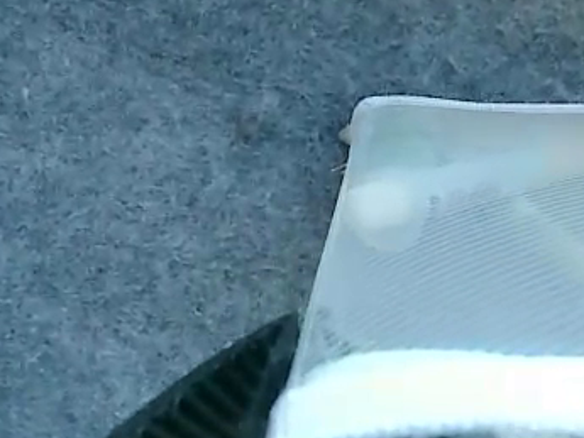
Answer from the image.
depth from camera for point <55, 279>
A rough figure will do.
~275 mm.

What's the z-distance of point <19, 176> from the camera? A rough figure will do.
~277 mm.

How far does point <430, 168> lie from the point of view of this shot? A rough figure will do.
~266 mm.

